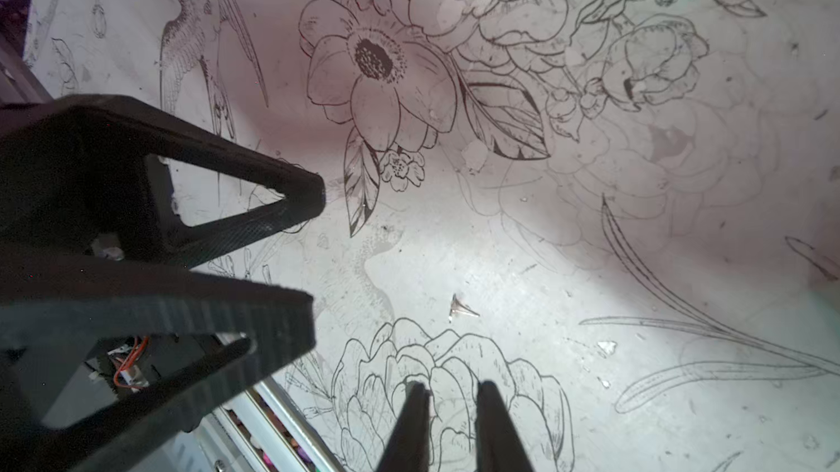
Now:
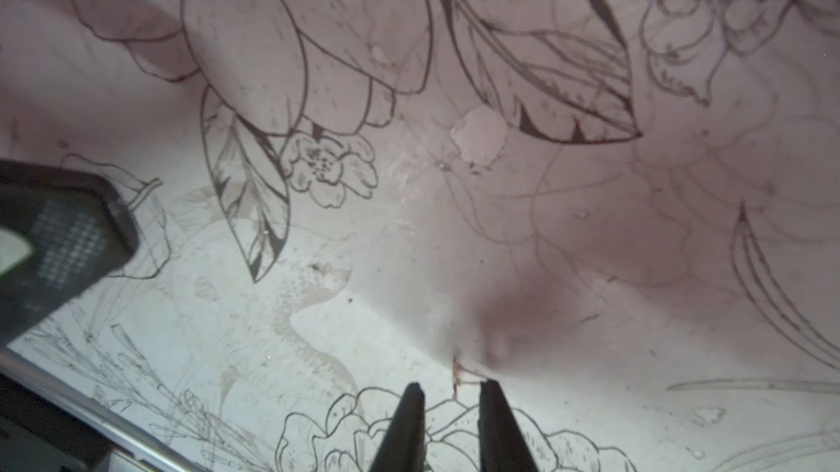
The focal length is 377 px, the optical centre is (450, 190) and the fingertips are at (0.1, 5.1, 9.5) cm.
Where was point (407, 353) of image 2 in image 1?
[427, 291]
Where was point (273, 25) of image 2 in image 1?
[389, 100]
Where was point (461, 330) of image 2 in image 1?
[459, 274]
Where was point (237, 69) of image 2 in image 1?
[369, 119]
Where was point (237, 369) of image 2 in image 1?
[326, 300]
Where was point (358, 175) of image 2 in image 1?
[415, 173]
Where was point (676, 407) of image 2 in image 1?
[587, 339]
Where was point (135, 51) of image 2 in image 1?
[326, 109]
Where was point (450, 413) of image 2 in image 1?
[448, 341]
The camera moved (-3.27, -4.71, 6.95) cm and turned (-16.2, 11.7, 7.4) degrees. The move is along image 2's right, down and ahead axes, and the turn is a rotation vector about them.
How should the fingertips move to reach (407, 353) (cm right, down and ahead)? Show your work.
Same point in image 1: (427, 291)
Lens distortion: small
Without the rotation = (427, 291) rotated by (16.2, -11.7, -7.4) degrees = (356, 190)
Parallax in y = 190 - 353 = -163 px
Pixels from centre = 190 - 190 = 0 px
Depth = (focal length * move down - pixels from centre * move ahead) / parallax = (377 * (-4.71) - 0 * 6.95) / (-163) = (-1775.67 - 0) / (-163) = -1775.67 / (-163) = 10.9 cm
Right of the camera ≈ -1.2 cm
Down from the camera ≈ 4.4 cm
From the fingertips = (right, down, depth) - fingertips = (-1.2, 4.4, 10.9) - (0.1, 5.1, 9.5) = (-1.3, -0.7, 1.4) cm
Between the fingers? no
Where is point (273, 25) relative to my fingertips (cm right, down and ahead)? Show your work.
Same point in image 1: (389, 100)
Lens distortion: small
Without the rotation = (389, 100) rotated by (16.2, -11.7, -7.4) degrees = (272, -19)
Parallax in y = -19 - 25 = -44 px
Pixels from centre = -19 - 190 = -209 px
Depth = (focal length * move down - pixels from centre * move ahead) / parallax = (377 * (-4.71) - (-209) * 6.95) / (-44) = (-1775.67 - (-1452.55)) / (-44) = -323.12 / (-44) = 7.3 cm
Right of the camera ≈ -3.4 cm
Down from the camera ≈ -3.0 cm
From the fingertips = (right, down, depth) - fingertips = (-3.4, -3.0, 7.3) - (0.1, 5.1, 9.5) = (-3.5, -8.1, -2.2) cm
Between the fingers? no
